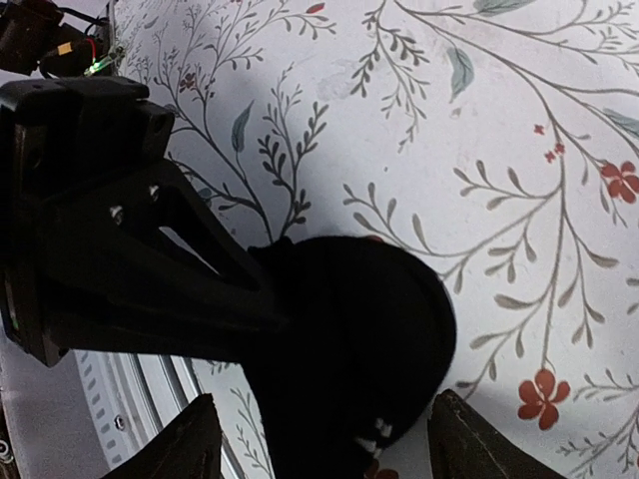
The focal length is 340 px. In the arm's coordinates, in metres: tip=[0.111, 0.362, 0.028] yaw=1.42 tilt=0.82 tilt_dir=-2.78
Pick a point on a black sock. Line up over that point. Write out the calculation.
Black sock: at (359, 329)
Spot straight below the gripper: (337, 405)
Offset right in the picture: about 0.007 m
Offset up in the picture: about 0.024 m
Picture right, in the arm's axes = (cos(yaw), sin(yaw)) = (cos(1.42), sin(1.42)) = (0.150, 0.989)
Picture up, in the arm's axes = (-sin(yaw), cos(yaw)) = (-0.989, 0.150)
Move = offset right * picture right + offset up * picture up = 0.007 * (0.150, 0.989) + 0.024 * (-0.989, 0.150) = (-0.023, 0.011) m
Goal = tip + move = (0.111, 0.362) + (-0.023, 0.011) = (0.088, 0.373) m
Length of the move = sqrt((-0.023)^2 + 0.011^2) = 0.025 m
Lined up to begin with (within 0.02 m)? 0.025 >= 0.02, so no
